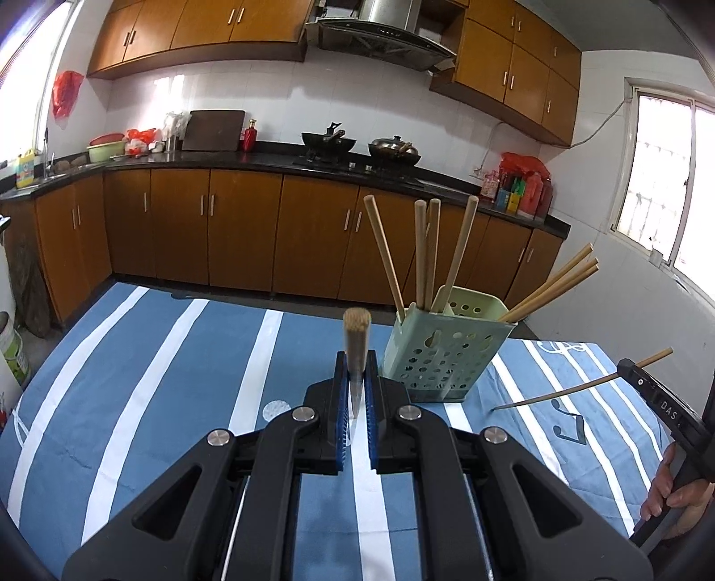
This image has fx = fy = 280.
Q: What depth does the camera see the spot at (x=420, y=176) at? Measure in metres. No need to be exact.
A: 1.8 m
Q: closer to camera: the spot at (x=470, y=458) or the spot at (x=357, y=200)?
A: the spot at (x=470, y=458)
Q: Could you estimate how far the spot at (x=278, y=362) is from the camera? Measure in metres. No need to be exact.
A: 0.3 m
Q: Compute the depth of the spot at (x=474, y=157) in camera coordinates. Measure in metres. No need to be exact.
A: 1.8 m
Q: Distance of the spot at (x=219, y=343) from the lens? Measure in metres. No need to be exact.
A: 0.3 m
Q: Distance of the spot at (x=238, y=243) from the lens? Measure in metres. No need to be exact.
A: 1.3 m
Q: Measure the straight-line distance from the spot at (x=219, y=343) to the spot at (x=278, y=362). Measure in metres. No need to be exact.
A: 0.1 m
